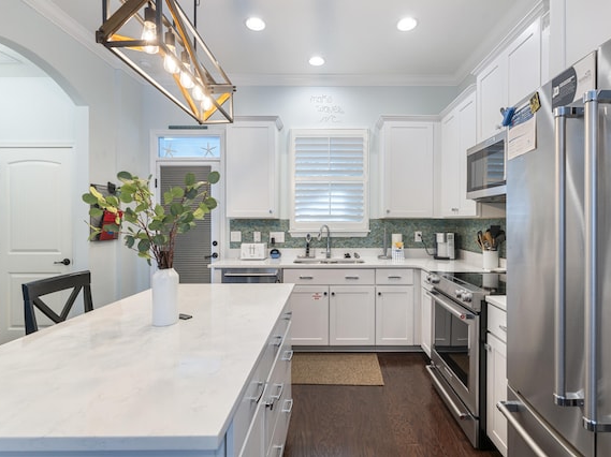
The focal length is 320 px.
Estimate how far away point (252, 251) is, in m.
3.631
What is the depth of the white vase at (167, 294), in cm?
133.4
